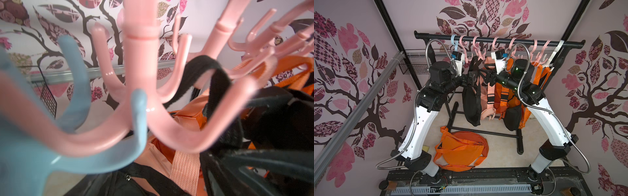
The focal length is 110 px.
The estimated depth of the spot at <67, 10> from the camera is 30 cm.
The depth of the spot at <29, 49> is 30 cm.
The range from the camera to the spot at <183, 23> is 52 cm.
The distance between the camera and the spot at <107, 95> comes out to 52 cm.
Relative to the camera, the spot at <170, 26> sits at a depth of 49 cm.
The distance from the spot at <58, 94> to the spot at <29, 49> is 15 cm.
